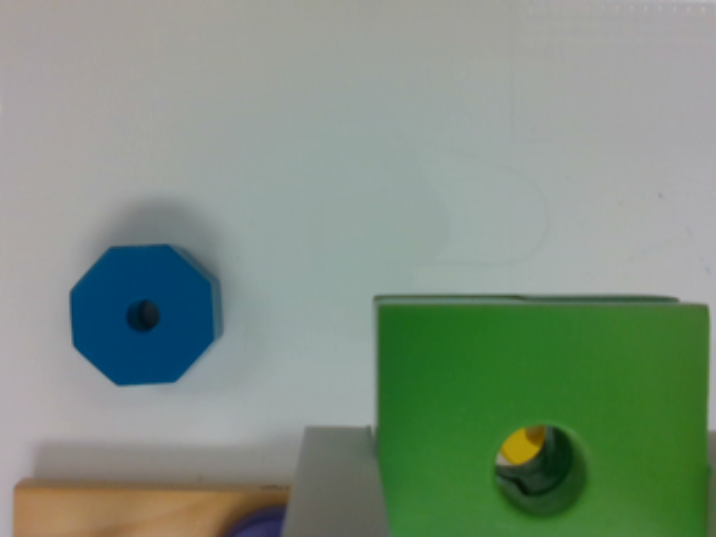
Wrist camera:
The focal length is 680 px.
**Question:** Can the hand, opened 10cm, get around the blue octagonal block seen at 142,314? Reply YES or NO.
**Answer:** YES

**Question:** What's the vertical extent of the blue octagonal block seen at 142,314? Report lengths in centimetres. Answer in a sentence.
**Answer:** The blue octagonal block seen at 142,314 rises 2.8cm from the table.

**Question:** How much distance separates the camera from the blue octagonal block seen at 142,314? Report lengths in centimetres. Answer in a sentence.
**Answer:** The blue octagonal block seen at 142,314 sits 36.5cm from the camera.

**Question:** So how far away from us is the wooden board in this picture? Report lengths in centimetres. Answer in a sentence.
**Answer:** The estimated depth of the wooden board from the camera is 35.6cm.

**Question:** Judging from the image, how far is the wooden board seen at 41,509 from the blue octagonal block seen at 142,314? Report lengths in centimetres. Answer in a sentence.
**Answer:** In the real scene, the wooden board seen at 41,509 and the blue octagonal block seen at 142,314 are separated by 11.1cm, point to point.

